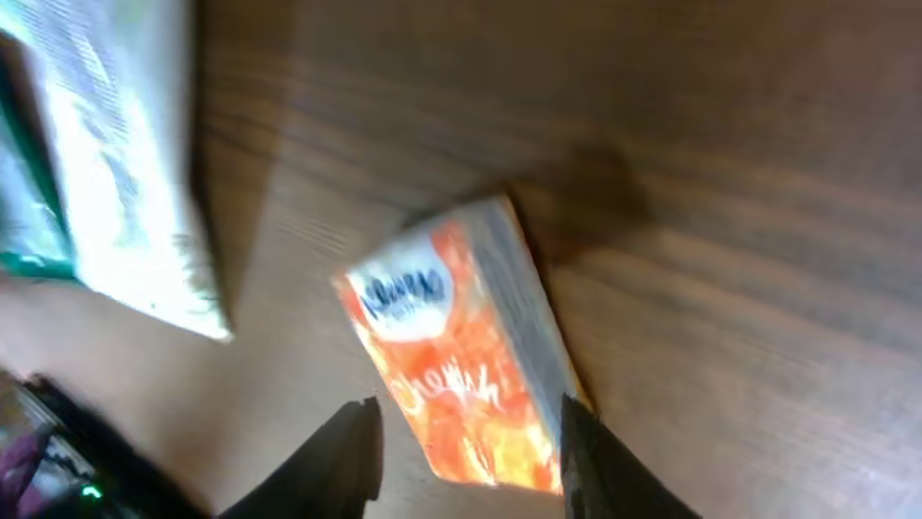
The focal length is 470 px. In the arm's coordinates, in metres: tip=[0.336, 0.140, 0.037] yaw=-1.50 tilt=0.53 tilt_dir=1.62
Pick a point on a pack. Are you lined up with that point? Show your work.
Pack: pixel (461, 362)
Spot straight below the gripper: (514, 357)
Gap right in the image: about -0.014 m
Gap up in the image: about -0.006 m
Image right, in the arm's axes = (cos(yaw), sin(yaw)) = (cos(-1.50), sin(-1.50)) = (0.071, -0.997)
Image up, in the arm's axes = (-sin(yaw), cos(yaw)) = (0.997, 0.071)
Move = gap right * image right + gap up * image up = -0.014 * (0.071, -0.997) + (-0.006) * (0.997, 0.071) = (-0.007, 0.014) m
New position = tip + move = (0.336, 0.140) + (-0.007, 0.014) = (0.329, 0.154) m
Distance to move = sqrt((-0.007)^2 + 0.014^2) = 0.016 m
Lined up (within 0.02 m)? 0.016 < 0.02, so yes
